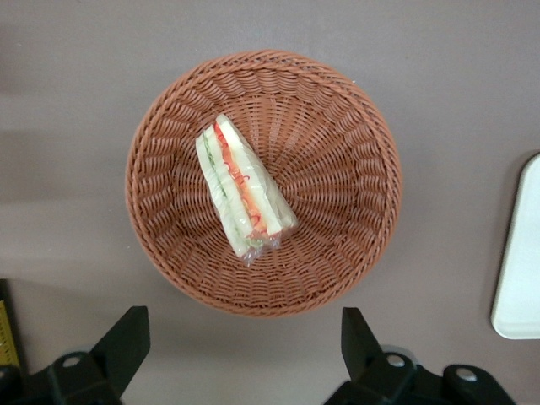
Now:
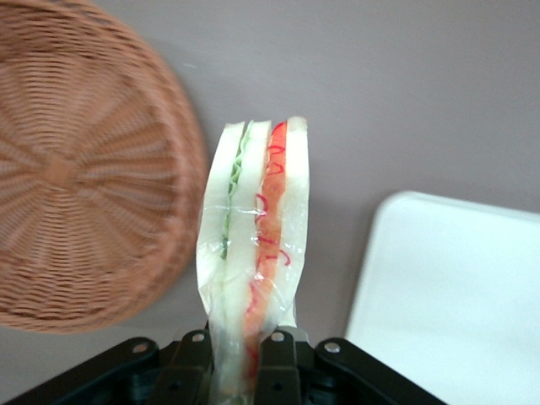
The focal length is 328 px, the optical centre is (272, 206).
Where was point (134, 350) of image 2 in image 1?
on the gripper
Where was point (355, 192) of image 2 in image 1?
[501, 157]
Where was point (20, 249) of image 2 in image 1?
[235, 257]
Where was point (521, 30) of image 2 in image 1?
out of view
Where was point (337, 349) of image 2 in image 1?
on the gripper
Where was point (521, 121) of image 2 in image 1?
out of view
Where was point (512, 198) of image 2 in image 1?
out of view
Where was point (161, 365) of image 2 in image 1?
on the gripper
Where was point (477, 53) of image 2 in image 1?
out of view
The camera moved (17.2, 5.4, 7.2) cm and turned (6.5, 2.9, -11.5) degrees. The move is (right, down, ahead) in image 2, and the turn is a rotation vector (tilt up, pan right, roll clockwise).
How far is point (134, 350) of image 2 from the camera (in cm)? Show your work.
In image 1: it moves with the camera, so can't triangulate
Depth ≈ 10.7 cm
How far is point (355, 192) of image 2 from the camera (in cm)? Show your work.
In image 1: (501, 157)
Lens distortion: small
With the camera's turn undone = (501, 157) rotated by (-6.5, -2.9, 11.5) degrees = (478, 238)
Disparity in x = 478 - 355 = 123 px
Pixels from centre = 478 - 272 = 206 px
Depth = (focal length · move right - pixels from centre · move ahead) / disparity = (328 · 17.2 - 206 · 7.2) / 123 = (5641.6 - 1483.2) / 123 = 4158.4 / 123 = 33.8 cm
